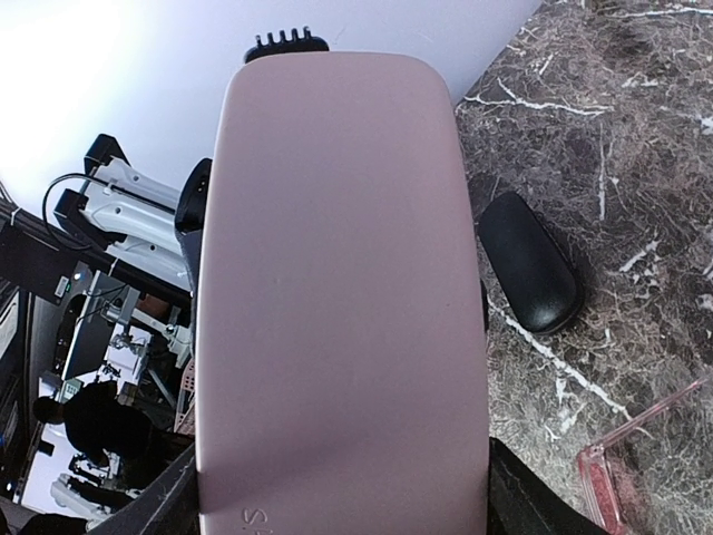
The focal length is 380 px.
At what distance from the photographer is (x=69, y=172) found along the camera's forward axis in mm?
590

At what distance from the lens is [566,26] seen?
404 mm

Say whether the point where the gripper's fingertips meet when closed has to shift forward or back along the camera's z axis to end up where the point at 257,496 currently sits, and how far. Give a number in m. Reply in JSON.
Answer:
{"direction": "back", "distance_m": 0.020}

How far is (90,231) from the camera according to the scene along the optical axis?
0.33 meters

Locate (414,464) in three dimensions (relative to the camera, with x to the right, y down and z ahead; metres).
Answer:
(0.015, 0.044, 0.077)

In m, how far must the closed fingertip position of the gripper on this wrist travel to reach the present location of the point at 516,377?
0.25

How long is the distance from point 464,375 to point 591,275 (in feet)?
0.85

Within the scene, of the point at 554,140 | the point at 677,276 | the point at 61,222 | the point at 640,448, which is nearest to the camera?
the point at 640,448

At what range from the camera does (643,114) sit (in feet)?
0.88

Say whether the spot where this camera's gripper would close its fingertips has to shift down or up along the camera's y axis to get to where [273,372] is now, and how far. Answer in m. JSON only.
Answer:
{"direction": "up", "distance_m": 0.029}

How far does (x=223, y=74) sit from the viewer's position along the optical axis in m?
0.54

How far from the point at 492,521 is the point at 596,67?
0.47 m

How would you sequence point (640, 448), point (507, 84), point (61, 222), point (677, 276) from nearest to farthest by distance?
point (640, 448) → point (677, 276) → point (61, 222) → point (507, 84)

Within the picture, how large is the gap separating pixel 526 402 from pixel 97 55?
0.76 metres

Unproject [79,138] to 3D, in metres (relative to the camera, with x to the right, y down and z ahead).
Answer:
(-0.490, -0.238, 0.558)

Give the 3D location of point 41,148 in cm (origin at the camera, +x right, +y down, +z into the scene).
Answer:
(-58.7, -23.0, 55.0)

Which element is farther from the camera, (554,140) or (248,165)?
(554,140)

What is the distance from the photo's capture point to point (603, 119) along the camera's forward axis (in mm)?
311

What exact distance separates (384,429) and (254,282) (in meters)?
0.04

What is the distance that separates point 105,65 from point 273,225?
0.65 meters

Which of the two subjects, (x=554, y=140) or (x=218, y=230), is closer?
(x=218, y=230)

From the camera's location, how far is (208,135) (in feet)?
1.97

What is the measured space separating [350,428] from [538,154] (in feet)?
1.32

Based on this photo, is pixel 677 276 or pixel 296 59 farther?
pixel 677 276

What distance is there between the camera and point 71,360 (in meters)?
0.80

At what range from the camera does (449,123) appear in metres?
0.10

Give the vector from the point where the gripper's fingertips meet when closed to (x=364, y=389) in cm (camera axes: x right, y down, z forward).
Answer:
(0.4, -2.5, -1.3)
